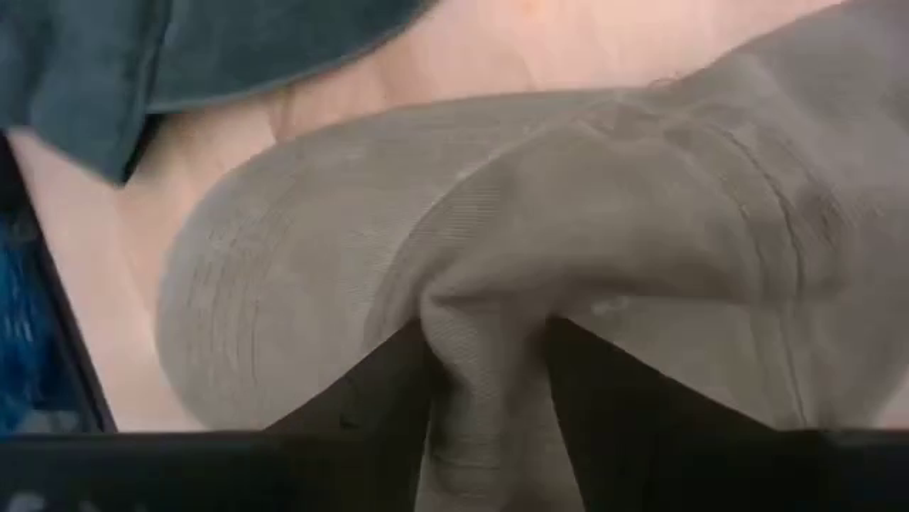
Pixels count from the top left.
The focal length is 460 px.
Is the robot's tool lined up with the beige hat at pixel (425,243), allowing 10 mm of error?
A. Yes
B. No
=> B.
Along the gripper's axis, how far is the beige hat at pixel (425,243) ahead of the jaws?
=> 17 mm
